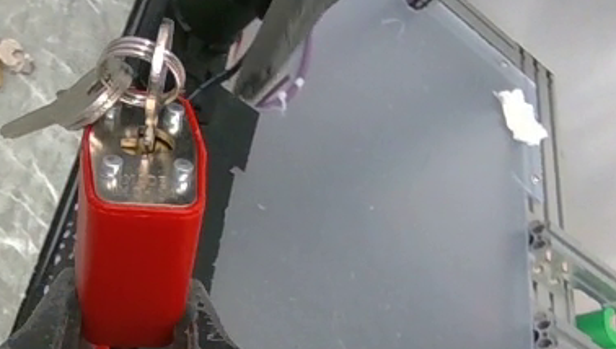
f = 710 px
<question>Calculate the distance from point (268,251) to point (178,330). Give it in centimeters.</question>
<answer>45.1 cm</answer>
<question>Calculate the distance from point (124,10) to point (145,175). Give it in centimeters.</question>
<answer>49.5 cm</answer>
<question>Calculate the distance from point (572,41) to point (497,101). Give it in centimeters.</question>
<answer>33.7 cm</answer>
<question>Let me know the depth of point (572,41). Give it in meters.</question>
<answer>1.193 m</answer>
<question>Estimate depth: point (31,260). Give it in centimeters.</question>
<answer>42.0 cm</answer>
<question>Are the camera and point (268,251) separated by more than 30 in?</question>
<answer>no</answer>
